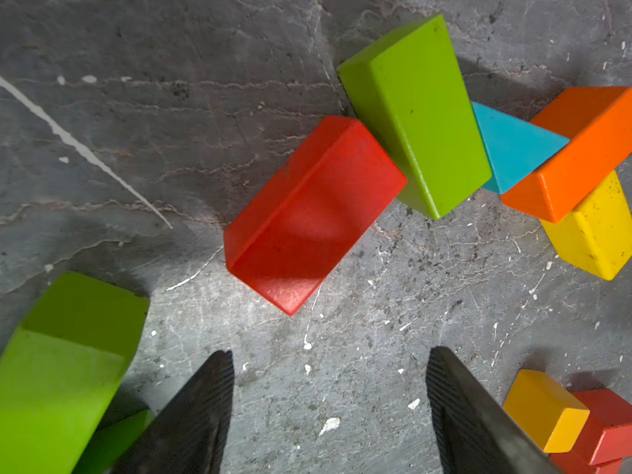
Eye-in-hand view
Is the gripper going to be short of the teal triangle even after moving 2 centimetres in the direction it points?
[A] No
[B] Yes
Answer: B
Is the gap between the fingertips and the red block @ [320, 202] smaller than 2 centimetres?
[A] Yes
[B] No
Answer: B
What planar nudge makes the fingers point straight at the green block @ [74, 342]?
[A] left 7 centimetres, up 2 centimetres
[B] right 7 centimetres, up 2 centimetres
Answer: A
